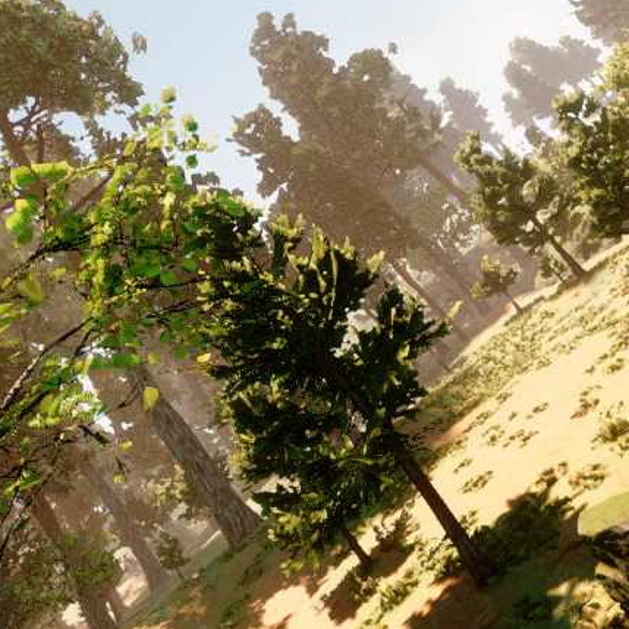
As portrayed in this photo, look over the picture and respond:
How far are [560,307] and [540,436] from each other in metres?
15.1

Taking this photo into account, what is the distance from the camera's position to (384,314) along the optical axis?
322 inches

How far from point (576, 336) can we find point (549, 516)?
12096mm

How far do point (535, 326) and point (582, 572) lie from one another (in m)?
20.8

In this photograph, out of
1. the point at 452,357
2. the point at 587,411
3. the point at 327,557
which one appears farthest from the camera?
the point at 452,357

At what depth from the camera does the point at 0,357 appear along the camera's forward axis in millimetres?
33870

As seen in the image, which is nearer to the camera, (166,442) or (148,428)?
(166,442)

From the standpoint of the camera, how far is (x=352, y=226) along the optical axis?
170 ft

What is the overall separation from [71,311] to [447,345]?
4770 centimetres

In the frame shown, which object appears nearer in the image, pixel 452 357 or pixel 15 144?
pixel 15 144

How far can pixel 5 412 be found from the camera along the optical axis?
690 cm

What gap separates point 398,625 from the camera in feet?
30.6

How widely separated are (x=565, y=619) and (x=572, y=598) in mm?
353

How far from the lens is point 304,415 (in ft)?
29.6

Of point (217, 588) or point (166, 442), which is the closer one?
point (217, 588)

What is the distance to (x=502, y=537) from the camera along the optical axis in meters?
9.38

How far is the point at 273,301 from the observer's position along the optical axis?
314 inches

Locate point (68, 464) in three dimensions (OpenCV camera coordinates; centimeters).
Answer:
(-1505, 904, 3130)

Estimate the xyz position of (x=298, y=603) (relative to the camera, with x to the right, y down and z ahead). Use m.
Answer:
(-0.39, 8.79, 15.43)

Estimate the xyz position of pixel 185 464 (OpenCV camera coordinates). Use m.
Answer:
(-6.69, 7.78, 26.38)

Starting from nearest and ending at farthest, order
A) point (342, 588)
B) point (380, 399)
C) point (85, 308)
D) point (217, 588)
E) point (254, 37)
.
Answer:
1. point (85, 308)
2. point (380, 399)
3. point (342, 588)
4. point (217, 588)
5. point (254, 37)

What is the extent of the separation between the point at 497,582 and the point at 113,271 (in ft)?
26.1

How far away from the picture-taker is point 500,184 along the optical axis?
1055 inches
